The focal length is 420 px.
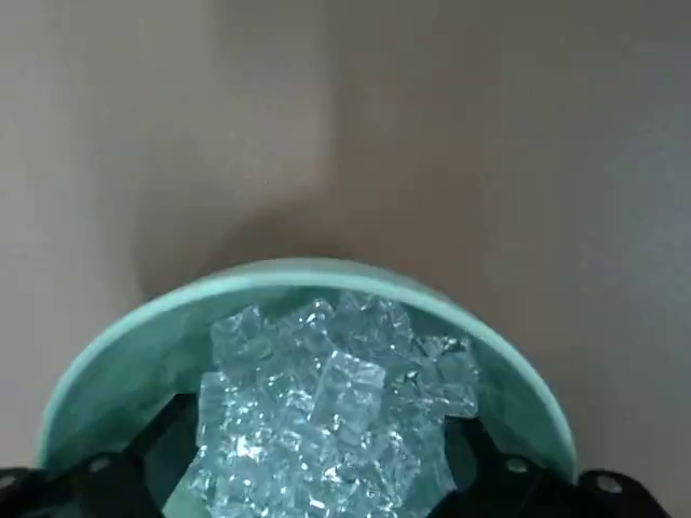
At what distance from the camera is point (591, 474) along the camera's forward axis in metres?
0.093

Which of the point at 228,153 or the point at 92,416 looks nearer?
the point at 92,416

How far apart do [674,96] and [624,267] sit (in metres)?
0.056

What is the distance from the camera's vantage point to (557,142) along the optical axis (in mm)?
134

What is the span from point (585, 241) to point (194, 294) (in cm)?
12.8

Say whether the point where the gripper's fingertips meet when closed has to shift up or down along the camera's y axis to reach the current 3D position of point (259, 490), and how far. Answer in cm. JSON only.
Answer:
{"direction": "down", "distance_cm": 2.3}

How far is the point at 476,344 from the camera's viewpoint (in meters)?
0.122

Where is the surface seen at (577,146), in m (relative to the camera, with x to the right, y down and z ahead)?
(0.074, -0.038, 0.135)

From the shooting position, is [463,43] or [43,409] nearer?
[463,43]

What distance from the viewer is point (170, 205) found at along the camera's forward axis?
140mm

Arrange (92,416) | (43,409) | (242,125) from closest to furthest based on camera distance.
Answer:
(92,416) → (242,125) → (43,409)

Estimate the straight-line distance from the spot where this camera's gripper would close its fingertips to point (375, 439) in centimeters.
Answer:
3.0

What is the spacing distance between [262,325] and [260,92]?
0.072m

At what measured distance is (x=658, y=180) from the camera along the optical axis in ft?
0.452

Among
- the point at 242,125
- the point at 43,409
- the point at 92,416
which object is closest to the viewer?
the point at 92,416

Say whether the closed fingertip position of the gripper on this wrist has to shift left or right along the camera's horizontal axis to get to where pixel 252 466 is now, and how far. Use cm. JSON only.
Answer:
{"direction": "left", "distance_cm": 2.2}

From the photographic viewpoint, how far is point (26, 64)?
0.417 ft

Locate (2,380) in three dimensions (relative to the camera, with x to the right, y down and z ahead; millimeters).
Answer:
(-134, 45, 161)

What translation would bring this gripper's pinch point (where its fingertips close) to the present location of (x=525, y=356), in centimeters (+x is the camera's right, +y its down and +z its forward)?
(7.6, -1.6, 0.3)

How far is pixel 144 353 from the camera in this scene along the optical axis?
115 mm

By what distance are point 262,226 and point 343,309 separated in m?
0.042

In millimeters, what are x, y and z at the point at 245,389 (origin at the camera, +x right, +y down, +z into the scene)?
(-32, 39, 131)

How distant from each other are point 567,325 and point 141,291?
15.6cm

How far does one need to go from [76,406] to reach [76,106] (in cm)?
9.1

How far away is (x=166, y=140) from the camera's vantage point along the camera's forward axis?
0.134 meters

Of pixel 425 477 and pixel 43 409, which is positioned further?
pixel 43 409

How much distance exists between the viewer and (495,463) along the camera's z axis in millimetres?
97
